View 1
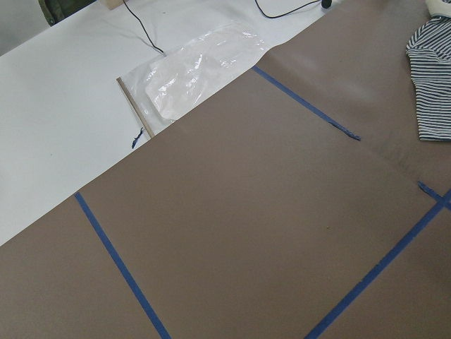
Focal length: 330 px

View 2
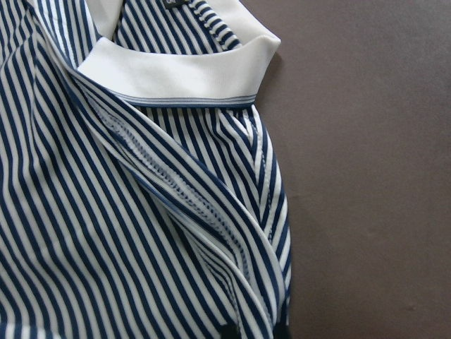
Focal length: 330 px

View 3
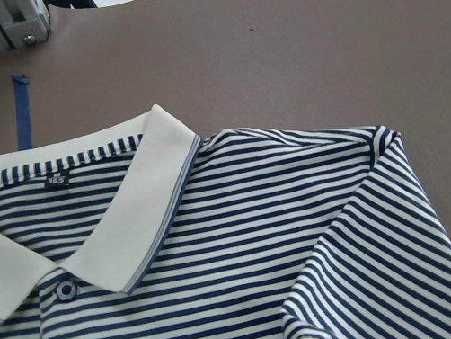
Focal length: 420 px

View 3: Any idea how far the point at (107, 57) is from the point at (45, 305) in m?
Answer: 0.193
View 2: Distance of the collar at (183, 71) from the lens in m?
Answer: 0.203
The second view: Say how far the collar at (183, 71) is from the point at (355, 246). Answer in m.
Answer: 0.141
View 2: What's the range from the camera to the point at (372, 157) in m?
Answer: 0.174
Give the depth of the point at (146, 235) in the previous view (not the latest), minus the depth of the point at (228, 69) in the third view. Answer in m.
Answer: -0.137
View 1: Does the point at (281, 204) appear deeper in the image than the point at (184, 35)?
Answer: nope
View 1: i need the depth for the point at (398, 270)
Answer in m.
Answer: 0.420
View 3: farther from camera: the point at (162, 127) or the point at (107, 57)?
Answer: point at (107, 57)
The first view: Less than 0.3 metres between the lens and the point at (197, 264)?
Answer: nope
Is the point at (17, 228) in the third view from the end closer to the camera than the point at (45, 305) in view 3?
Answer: nope
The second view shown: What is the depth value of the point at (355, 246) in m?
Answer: 0.161
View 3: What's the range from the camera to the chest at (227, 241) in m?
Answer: 0.238
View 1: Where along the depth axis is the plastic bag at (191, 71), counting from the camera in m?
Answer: 0.811
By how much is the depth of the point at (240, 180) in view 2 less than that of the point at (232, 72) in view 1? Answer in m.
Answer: 0.610
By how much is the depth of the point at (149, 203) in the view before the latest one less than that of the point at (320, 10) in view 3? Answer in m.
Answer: 0.160
